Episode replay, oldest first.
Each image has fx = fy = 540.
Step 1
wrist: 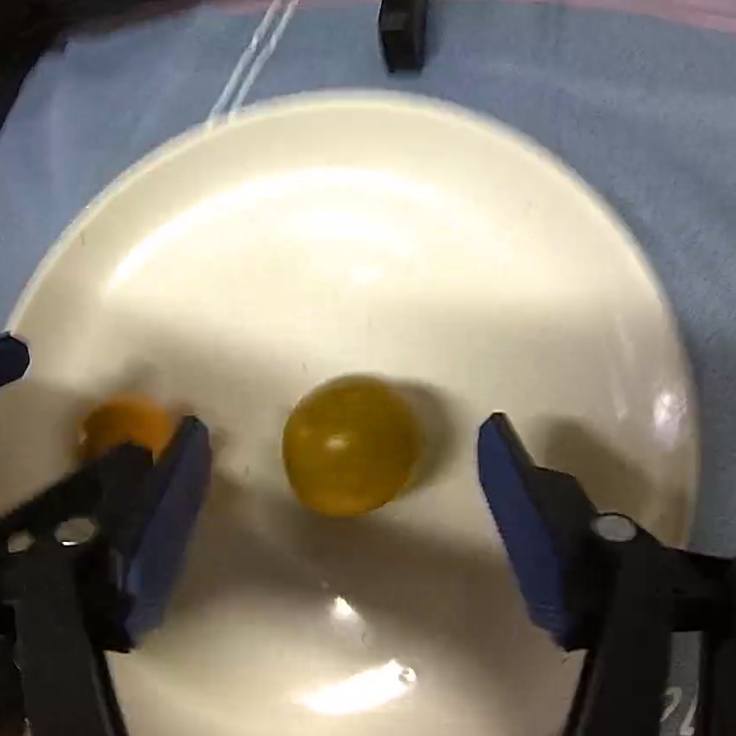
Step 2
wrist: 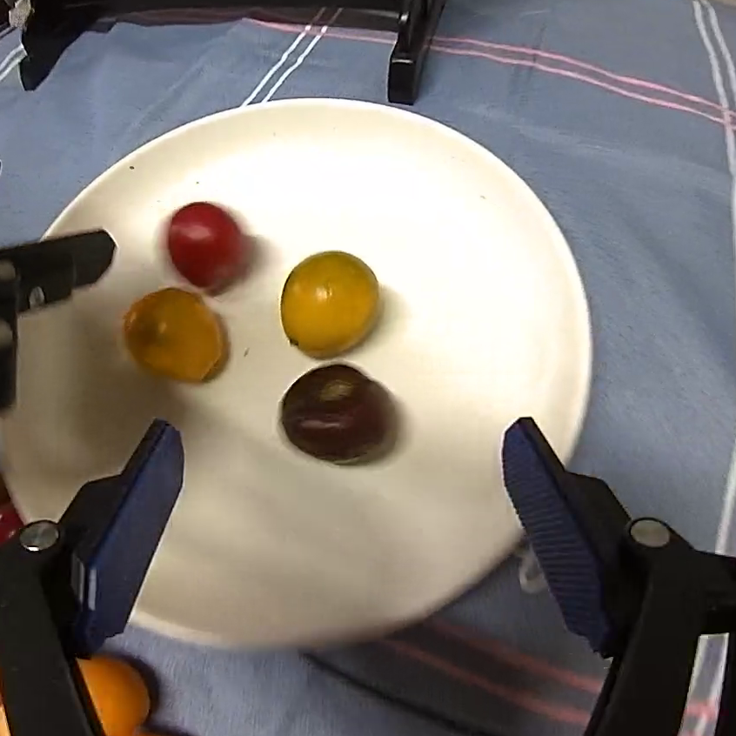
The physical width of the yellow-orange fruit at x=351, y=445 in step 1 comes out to 39 mm.
